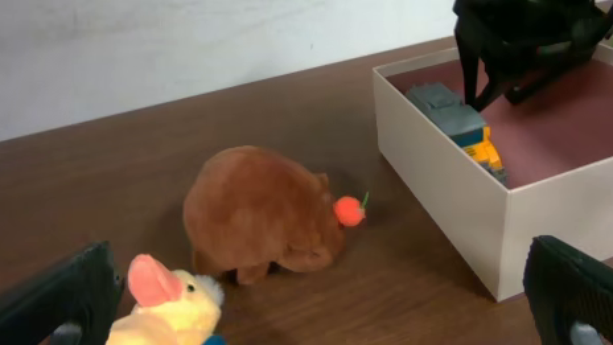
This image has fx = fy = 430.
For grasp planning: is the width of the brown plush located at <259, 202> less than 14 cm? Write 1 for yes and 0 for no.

1

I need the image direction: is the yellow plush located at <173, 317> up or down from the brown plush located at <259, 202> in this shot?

Down.

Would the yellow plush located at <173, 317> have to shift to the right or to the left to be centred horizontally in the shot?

Right.

